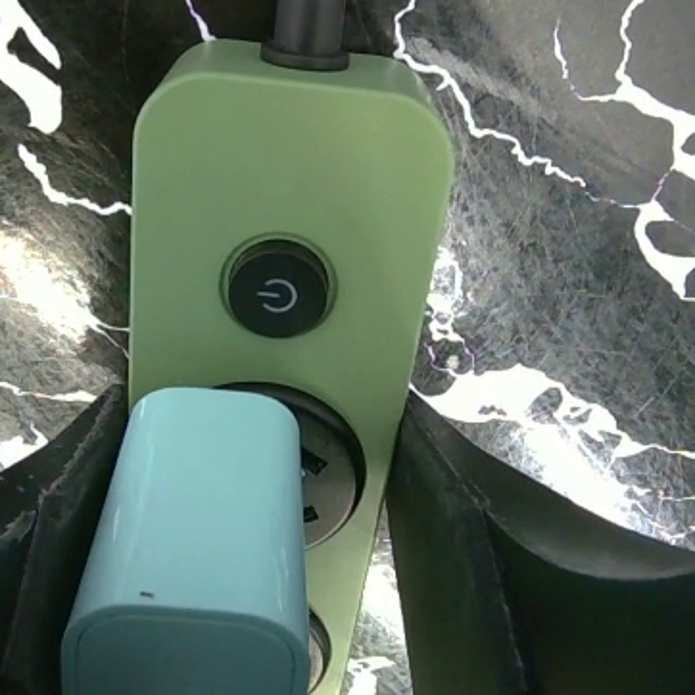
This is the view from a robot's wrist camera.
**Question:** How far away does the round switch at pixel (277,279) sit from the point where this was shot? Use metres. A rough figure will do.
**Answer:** Around 0.11 metres

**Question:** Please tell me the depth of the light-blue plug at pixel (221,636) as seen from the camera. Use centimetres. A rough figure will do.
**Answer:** Around 8 centimetres

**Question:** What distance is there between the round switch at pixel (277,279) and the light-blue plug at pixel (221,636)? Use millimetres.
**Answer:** Around 50 millimetres

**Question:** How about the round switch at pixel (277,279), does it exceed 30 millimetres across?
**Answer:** No

